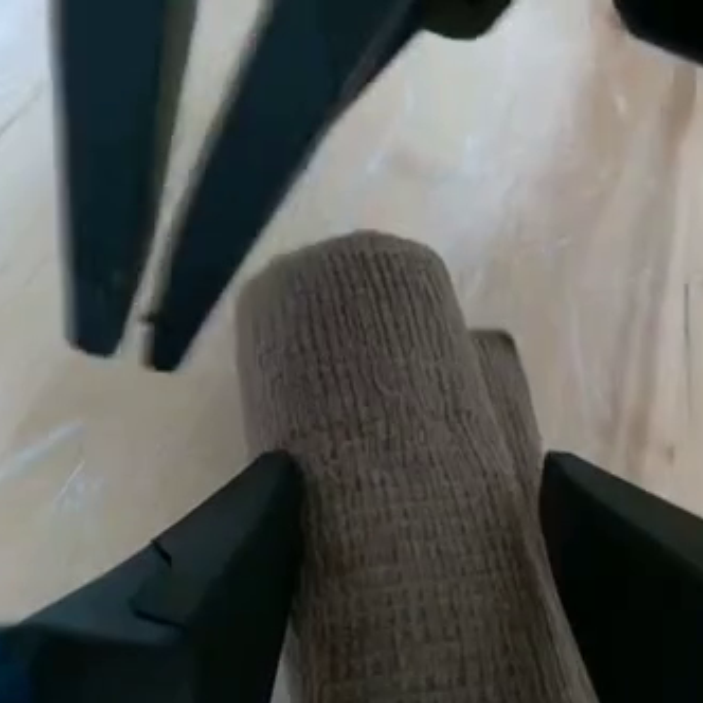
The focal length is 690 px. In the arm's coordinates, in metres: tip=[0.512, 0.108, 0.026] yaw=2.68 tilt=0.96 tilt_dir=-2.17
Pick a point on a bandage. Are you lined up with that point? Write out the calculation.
Bandage: pixel (401, 488)
Going straight down, the gripper lands at: (420, 492)
Offset right in the image ~ -0.004 m
Offset up in the image ~ -0.002 m
Image right, in the arm's axes = (cos(yaw), sin(yaw)) = (cos(2.68), sin(2.68)) = (-0.895, 0.445)
Image up, in the arm's axes = (-sin(yaw), cos(yaw)) = (-0.445, -0.895)
Move = offset right * image right + offset up * image up = -0.004 * (-0.895, 0.445) + (-0.002) * (-0.445, -0.895) = (0.004, 0.000) m
New position = tip + move = (0.512, 0.108) + (0.004, 0.000) = (0.516, 0.108) m
Distance to move = sqrt(0.004**2 + 0.000**2) = 0.004 m
Lined up (within 0.02 m)? 0.004 < 0.02, so yes
